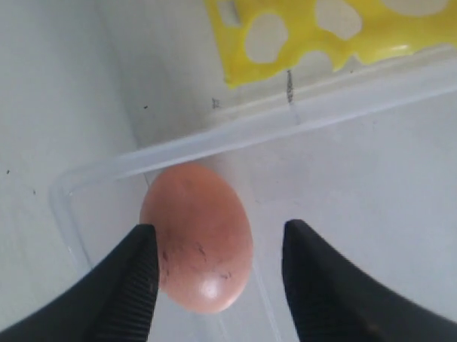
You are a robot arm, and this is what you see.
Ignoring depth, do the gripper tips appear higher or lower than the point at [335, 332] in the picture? higher
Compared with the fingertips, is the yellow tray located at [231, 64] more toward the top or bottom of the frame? top
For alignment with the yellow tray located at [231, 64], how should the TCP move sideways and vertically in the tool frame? right: 0.5 centimeters / up: 5.4 centimeters
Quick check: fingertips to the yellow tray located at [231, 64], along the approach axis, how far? 3.9 centimeters
